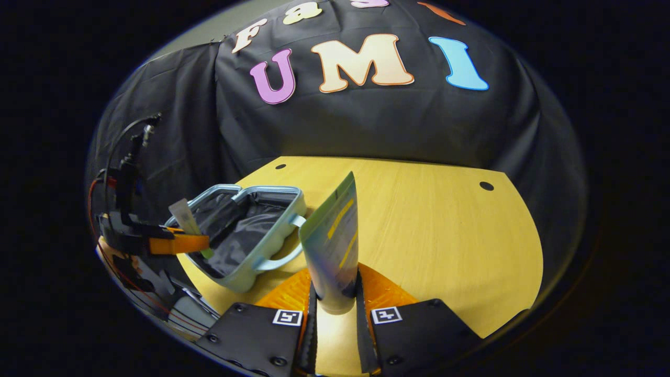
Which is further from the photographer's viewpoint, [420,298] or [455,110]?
[455,110]

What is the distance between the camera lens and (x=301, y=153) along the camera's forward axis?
77.0 cm

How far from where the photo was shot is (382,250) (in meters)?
0.298

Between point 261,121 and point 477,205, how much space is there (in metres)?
0.958

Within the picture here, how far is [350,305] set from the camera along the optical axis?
0.102 metres

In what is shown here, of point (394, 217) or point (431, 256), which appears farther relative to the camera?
point (394, 217)

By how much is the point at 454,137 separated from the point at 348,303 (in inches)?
25.64

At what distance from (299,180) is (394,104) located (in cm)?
46.7

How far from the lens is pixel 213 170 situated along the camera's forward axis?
0.779m

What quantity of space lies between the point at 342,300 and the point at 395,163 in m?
0.603

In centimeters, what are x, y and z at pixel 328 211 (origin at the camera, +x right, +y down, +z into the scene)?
(-0.3, 1.0, 7.9)

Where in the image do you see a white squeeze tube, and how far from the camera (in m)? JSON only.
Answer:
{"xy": [335, 245], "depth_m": 0.083}

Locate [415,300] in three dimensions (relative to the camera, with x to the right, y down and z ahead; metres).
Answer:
(0.048, 0.074, 0.073)

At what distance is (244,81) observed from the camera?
0.589 metres

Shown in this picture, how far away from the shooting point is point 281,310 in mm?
64

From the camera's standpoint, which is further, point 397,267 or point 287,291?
point 397,267

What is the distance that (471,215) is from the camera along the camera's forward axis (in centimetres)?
31.3

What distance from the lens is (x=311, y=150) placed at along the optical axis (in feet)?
2.428
